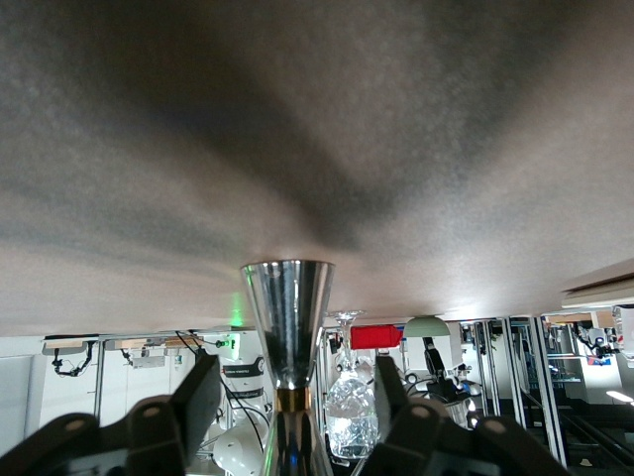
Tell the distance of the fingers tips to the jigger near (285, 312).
1.5 in
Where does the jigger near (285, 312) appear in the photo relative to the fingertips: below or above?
above
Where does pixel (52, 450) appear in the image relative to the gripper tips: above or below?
below
